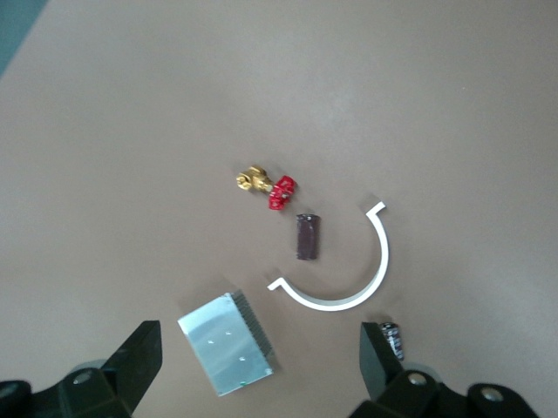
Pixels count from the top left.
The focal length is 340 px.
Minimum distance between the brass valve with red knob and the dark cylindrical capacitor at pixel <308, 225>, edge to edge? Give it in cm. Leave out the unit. 2.2
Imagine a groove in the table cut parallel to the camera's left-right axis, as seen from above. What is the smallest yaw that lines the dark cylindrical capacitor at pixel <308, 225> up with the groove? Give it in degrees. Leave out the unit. 89
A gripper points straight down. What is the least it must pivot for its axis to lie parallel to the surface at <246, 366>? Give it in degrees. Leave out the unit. 90
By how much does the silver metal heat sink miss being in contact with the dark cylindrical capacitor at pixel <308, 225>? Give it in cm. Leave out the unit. 10.6
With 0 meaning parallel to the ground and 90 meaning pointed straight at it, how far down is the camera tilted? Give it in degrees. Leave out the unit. 74
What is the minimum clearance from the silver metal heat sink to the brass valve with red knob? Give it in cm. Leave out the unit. 13.6
